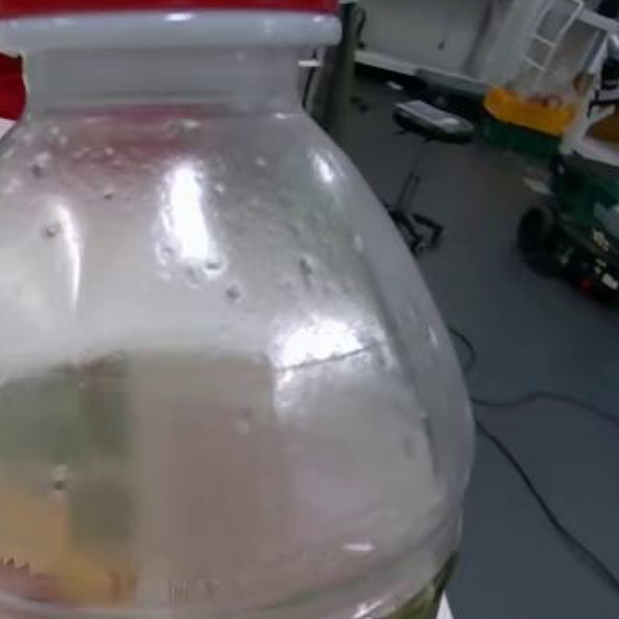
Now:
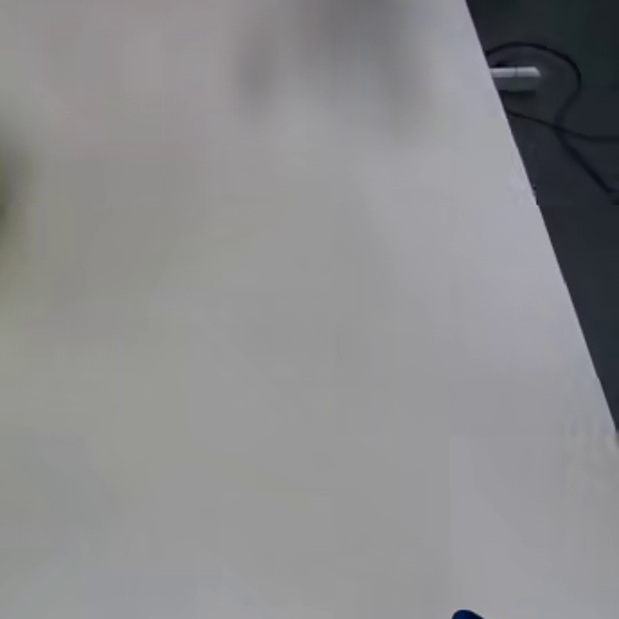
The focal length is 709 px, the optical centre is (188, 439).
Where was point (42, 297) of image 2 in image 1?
out of view
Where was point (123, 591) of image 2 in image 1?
out of view
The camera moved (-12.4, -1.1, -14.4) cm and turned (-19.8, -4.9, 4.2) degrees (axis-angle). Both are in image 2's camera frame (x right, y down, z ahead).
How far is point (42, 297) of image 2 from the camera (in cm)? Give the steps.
In image 1: out of view, so can't triangulate
Depth ≈ 47.8 cm
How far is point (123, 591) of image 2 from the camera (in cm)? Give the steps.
In image 1: out of view, so can't triangulate
Depth ≈ 37.9 cm
